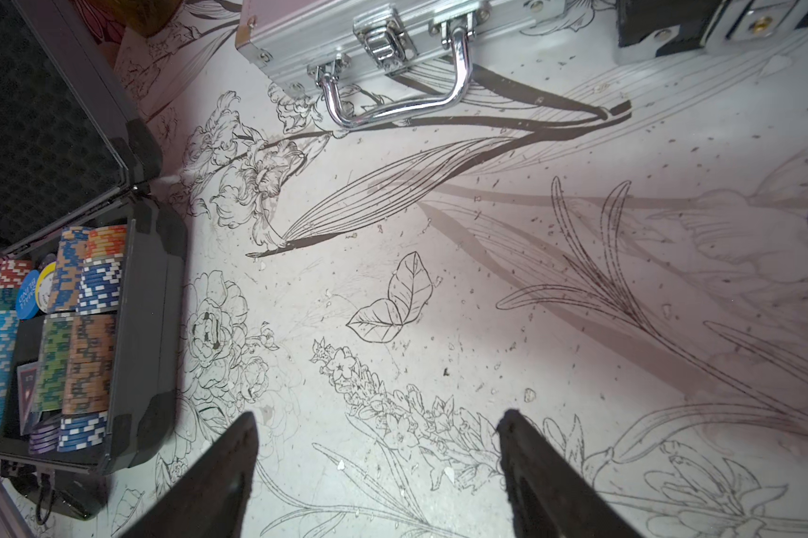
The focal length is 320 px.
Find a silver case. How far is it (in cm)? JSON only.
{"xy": [301, 41], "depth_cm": 21.7}
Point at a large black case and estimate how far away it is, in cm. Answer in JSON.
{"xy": [46, 153], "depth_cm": 31.2}
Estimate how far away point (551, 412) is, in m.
0.153
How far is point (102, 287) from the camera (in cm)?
26.2
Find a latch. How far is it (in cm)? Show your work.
Location: (383, 37)
Edge pixels: (365, 50), (405, 30)
Apparent size = √((405 − 365)² + (50 − 30)²) = 45 px
Actual size ≈ 2.7 cm
Depth = focal length × actual size ÷ apparent size = 320 × 2.7 ÷ 45 = 19.2 cm
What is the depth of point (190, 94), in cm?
37.3
